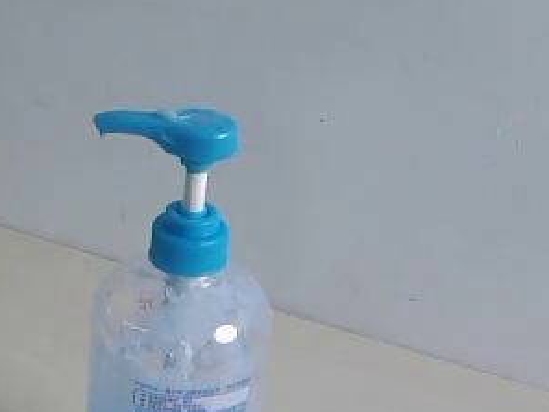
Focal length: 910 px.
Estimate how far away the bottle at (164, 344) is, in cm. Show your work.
Actual span ≈ 8.1 cm
Endpoints: (90, 342), (266, 347)
Span in the image = sqrt((266 - 90)^2 + (347 - 342)^2) = 176 px
Distance = focal length * actual span / span in the image = 910 * 8.1 / 176 = 41.9 cm
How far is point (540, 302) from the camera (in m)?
0.650
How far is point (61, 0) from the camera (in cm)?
69.4
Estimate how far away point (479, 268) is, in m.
0.657
